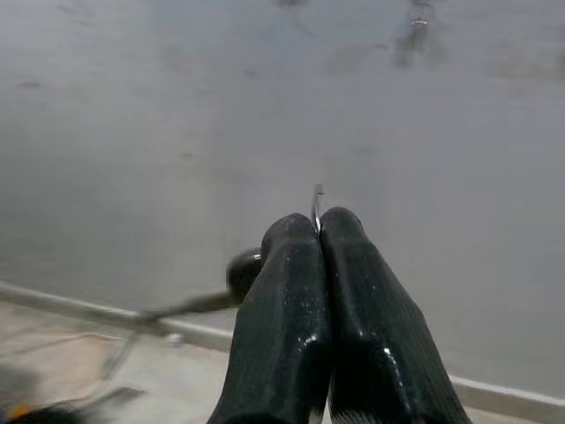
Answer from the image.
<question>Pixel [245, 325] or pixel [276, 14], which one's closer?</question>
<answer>pixel [245, 325]</answer>
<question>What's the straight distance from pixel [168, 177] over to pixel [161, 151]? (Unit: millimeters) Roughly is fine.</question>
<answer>around 64 mm</answer>
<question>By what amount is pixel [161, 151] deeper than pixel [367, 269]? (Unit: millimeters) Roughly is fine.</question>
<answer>around 755 mm</answer>
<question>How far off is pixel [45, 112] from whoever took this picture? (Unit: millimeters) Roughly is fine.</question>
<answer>around 848 mm</answer>
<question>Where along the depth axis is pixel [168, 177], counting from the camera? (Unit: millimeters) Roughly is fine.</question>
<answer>around 845 mm</answer>
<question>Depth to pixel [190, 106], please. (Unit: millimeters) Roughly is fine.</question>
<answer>around 772 mm</answer>
